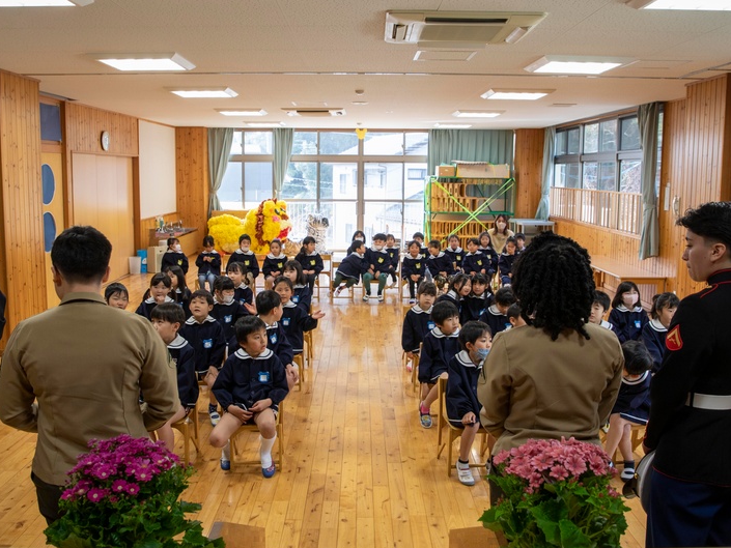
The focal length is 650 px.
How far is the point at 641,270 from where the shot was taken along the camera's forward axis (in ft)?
27.0

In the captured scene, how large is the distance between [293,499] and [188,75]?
4250 mm

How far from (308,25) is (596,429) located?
9.98ft

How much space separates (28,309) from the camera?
6519 mm

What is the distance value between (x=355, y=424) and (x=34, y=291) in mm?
3907

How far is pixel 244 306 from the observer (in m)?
5.61

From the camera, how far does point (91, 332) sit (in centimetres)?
188

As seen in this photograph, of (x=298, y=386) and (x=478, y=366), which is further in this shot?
(x=298, y=386)

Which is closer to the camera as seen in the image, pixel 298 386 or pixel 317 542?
pixel 317 542

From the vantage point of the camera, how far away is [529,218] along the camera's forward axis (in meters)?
13.9

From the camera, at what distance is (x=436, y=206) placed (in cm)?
1363

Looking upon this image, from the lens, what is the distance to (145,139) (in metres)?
12.1

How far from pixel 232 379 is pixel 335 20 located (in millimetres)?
2242

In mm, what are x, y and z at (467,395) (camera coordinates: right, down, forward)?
(581, 693, 3764)

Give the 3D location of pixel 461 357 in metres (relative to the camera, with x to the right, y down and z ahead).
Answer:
(0.56, 0.49, 3.80)

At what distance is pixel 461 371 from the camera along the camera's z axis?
3802 mm

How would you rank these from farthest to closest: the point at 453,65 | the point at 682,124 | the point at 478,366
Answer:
the point at 682,124, the point at 453,65, the point at 478,366

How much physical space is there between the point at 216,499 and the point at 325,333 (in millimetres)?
4069

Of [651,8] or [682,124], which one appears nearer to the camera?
[651,8]

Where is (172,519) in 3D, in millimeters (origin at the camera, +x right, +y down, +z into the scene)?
(-426, 542, 1451)

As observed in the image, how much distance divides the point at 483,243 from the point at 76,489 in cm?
814

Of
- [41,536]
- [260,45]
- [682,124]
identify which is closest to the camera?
[41,536]

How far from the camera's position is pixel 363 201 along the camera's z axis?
48.4 feet
